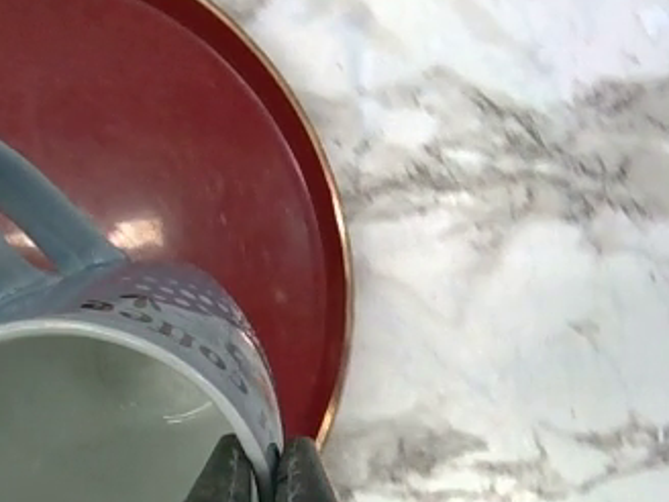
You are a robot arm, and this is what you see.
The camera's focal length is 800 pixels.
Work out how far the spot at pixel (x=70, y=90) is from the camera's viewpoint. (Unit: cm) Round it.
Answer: 35 cm
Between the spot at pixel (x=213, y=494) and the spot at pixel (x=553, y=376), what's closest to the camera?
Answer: The spot at pixel (x=213, y=494)
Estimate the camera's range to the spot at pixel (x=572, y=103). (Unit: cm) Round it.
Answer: 36 cm
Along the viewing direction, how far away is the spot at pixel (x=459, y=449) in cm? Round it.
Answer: 35 cm
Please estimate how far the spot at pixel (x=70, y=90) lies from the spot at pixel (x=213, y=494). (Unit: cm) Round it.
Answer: 28 cm
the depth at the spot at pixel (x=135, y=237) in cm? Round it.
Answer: 35 cm
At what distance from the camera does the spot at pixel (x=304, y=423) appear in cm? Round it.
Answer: 34 cm
